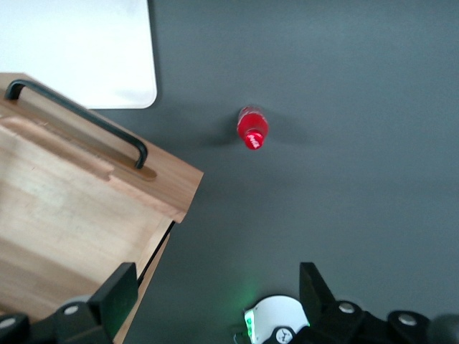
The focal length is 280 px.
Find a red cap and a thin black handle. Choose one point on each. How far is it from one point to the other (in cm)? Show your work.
Red cap: at (254, 140), depth: about 40.3 cm
Thin black handle: at (13, 91), depth: about 28.8 cm
Offset in the image plane: about 26.5 cm
Depth offset = 40.3 - 28.8 = 11.5 cm
Total distance = sqrt(offset in the image plane^2 + depth offset^2) = sqrt(26.5^2 + 11.5^2) = 28.9 cm
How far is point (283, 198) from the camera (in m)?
0.647
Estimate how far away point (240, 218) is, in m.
0.670
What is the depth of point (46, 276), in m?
0.394
